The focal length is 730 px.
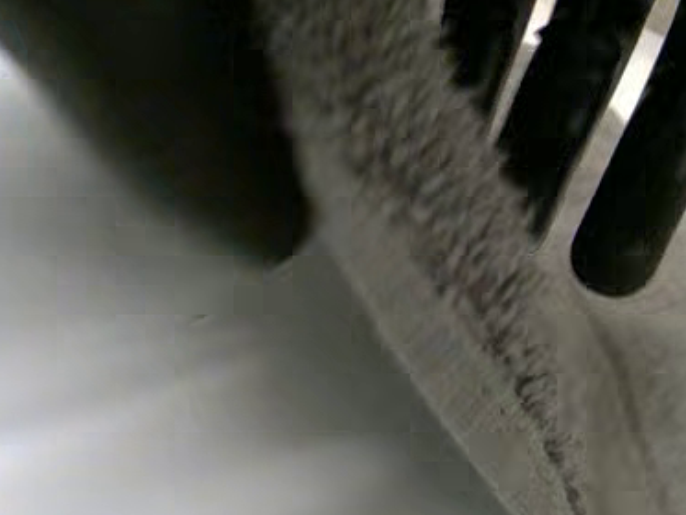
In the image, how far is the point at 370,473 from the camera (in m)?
0.191

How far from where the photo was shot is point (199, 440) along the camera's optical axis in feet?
0.634

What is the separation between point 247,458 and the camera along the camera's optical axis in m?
0.191

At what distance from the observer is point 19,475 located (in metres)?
0.182

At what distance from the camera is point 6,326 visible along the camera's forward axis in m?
0.215

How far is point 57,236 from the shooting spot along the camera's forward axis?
0.804 feet

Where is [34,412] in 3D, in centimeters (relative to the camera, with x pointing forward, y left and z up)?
(19.5, 8.1, -4.1)

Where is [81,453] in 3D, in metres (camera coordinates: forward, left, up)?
(0.188, 0.066, -0.050)

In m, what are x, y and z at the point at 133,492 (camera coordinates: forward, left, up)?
(0.181, 0.051, -0.058)

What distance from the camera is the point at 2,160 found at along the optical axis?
271 millimetres

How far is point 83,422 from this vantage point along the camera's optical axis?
19.4 cm

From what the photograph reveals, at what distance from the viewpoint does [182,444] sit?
192 mm

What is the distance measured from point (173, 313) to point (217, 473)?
5.7 centimetres
